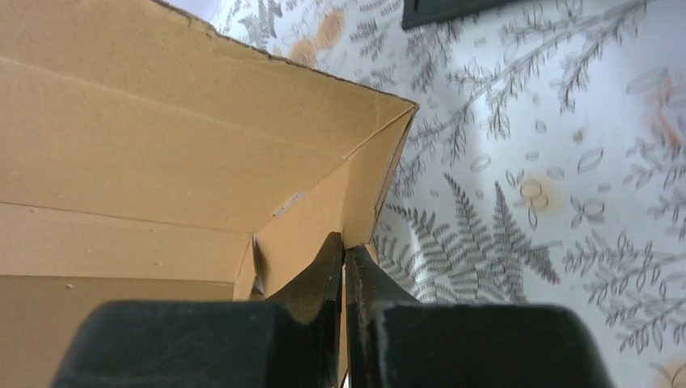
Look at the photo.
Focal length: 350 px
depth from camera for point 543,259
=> That's 146 mm.
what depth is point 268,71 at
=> Close to 132 mm.
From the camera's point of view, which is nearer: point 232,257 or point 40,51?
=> Point 40,51 is nearer the lens.
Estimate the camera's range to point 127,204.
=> I'd estimate 238 mm.
